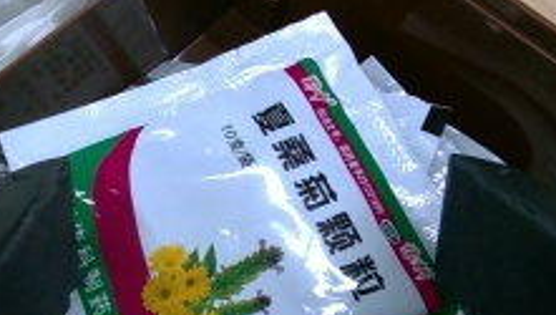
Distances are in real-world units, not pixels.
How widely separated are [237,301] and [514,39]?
86 millimetres

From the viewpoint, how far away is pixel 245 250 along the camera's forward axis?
9.9cm

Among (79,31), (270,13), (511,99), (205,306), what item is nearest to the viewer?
(205,306)

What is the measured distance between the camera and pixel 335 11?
0.160 metres

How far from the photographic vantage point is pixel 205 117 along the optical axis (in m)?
0.108

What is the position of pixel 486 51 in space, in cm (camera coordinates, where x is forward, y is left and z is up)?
(13.8, -4.9, 2.5)

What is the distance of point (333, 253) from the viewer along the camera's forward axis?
10.3 cm

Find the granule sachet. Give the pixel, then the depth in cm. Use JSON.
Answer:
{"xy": [232, 215], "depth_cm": 10.1}

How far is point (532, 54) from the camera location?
13.0 cm

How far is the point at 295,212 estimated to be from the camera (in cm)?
10.4

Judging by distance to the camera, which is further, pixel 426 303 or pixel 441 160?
pixel 441 160

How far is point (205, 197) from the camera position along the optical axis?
0.102m

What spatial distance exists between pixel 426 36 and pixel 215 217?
7.9 centimetres

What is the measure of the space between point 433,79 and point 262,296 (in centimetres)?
8.5

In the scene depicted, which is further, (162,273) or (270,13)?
(270,13)

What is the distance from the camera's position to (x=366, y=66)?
152 mm

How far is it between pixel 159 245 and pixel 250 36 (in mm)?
99

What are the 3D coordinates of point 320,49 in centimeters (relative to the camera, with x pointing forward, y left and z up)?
(12.1, -0.9, 2.4)
